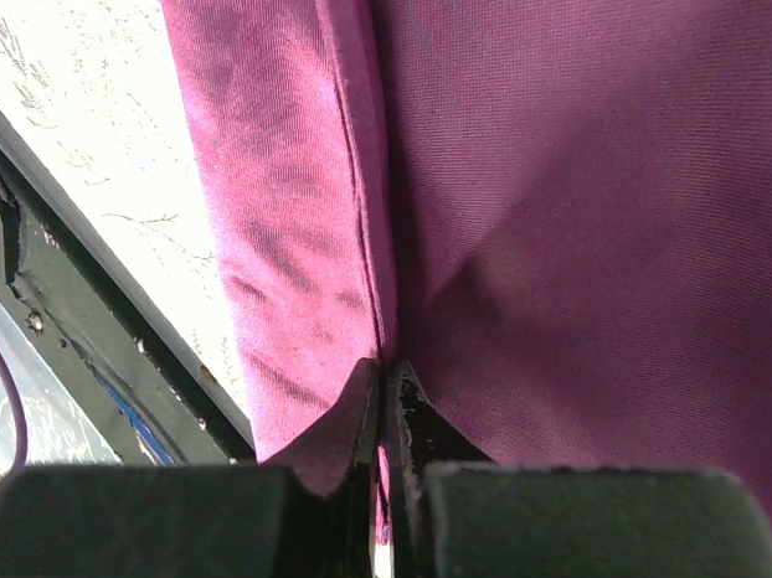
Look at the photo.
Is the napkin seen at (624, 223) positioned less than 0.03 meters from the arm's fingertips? no
